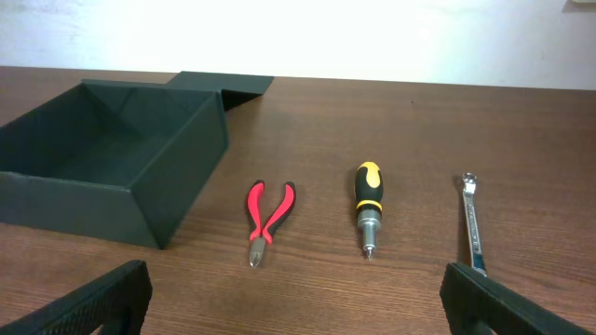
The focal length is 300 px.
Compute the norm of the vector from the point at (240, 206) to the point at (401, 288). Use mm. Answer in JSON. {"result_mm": 180}
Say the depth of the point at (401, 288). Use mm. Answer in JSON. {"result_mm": 255}
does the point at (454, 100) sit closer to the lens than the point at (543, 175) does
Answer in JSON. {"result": false}
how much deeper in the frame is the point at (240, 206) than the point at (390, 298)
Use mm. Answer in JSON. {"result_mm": 85}
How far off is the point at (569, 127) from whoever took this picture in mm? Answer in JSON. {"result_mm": 449}
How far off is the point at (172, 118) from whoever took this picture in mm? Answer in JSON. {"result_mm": 412}
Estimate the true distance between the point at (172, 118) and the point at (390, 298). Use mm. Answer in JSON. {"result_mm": 343}
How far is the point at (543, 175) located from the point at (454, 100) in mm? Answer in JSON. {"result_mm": 201}
